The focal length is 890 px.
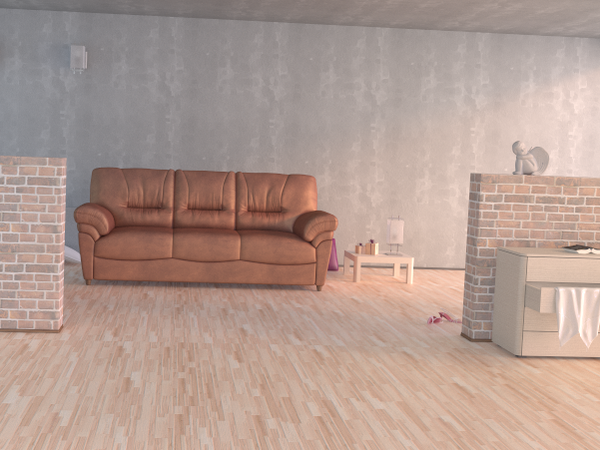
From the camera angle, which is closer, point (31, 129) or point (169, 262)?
point (169, 262)

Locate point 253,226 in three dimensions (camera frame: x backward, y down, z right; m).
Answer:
(-7.91, 0.02, -0.42)

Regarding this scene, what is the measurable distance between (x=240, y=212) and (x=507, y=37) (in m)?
3.51

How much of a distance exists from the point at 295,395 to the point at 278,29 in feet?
18.2

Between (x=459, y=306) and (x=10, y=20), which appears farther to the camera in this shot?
(x=10, y=20)

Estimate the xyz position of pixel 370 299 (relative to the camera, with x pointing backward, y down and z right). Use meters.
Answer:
(-7.14, 0.60, 0.56)

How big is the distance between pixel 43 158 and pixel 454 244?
5278 millimetres

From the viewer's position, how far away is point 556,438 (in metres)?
3.72

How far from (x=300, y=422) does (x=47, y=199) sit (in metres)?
2.32

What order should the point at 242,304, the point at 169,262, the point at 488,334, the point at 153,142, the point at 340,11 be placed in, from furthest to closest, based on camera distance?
the point at 153,142 → the point at 340,11 → the point at 169,262 → the point at 242,304 → the point at 488,334

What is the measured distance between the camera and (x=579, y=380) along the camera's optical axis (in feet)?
15.6

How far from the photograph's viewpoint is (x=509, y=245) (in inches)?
222

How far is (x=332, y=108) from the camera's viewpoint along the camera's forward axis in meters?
9.09

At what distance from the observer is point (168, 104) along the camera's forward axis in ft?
29.0

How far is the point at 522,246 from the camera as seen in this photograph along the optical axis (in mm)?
5646

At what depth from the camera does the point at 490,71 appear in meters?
9.29

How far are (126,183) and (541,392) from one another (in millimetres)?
4532

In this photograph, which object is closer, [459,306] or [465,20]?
[459,306]

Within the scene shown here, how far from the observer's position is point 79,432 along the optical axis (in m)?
3.45

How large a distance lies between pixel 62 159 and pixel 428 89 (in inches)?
195

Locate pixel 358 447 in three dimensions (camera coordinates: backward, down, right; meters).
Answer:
(-3.46, 0.86, 0.23)

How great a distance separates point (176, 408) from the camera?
12.6 feet

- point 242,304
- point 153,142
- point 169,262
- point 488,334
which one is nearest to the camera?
point 488,334
